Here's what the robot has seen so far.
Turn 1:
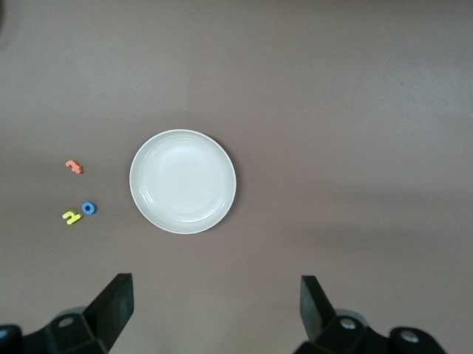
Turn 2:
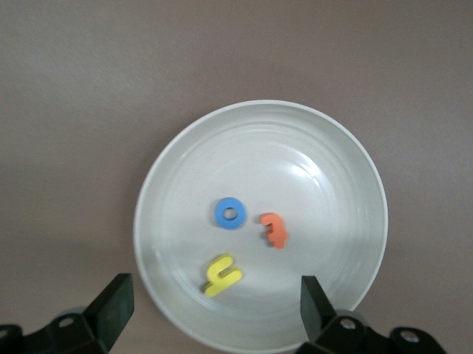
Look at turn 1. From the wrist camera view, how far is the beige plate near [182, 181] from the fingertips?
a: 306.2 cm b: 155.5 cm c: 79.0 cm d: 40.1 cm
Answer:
d
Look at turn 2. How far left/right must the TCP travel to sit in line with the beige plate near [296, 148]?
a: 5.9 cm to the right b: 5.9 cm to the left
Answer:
a
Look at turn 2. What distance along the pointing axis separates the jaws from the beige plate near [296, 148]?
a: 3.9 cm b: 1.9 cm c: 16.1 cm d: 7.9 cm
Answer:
d
